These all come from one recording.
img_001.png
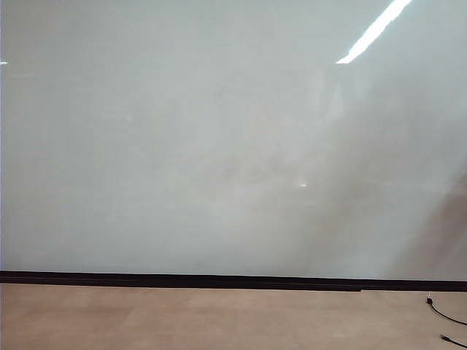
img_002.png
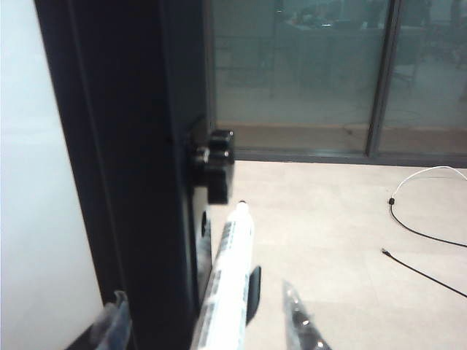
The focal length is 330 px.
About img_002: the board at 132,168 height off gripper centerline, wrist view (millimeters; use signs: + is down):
-41
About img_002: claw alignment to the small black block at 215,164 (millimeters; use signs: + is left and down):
(-3, -37)
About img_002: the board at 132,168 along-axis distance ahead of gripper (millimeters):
7
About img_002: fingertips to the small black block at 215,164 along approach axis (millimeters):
16
